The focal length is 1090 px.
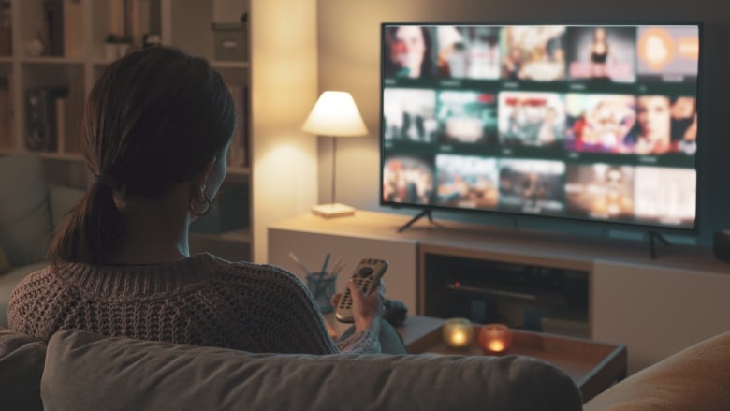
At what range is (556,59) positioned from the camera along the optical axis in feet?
13.0

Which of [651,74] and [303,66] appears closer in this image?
[651,74]

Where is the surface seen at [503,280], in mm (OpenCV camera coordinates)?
(527, 286, 4145)

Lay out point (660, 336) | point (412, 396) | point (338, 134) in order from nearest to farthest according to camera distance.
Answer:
point (412, 396)
point (660, 336)
point (338, 134)

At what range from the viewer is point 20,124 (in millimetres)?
5012

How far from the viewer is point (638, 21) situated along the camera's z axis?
12.7ft

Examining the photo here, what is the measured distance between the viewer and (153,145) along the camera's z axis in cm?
152

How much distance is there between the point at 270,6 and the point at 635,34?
151cm

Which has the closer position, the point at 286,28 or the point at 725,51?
the point at 725,51

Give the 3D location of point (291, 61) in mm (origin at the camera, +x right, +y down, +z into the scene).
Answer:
(-312, -612, 4609)

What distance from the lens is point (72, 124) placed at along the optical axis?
494 centimetres

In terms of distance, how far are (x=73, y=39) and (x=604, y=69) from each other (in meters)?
2.43

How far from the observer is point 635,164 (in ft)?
12.7

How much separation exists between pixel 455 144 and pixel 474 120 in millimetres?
131

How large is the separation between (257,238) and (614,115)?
1.56 metres

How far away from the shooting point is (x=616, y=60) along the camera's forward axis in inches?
151

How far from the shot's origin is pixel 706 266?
365 cm

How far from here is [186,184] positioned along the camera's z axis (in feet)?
5.24

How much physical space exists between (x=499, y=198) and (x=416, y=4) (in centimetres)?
92

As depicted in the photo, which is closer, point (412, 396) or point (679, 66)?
point (412, 396)

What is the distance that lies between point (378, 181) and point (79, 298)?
10.6 feet

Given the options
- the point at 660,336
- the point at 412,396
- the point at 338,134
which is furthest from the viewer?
the point at 338,134

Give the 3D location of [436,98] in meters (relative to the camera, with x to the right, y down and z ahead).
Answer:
(0.28, -0.42, 4.23)
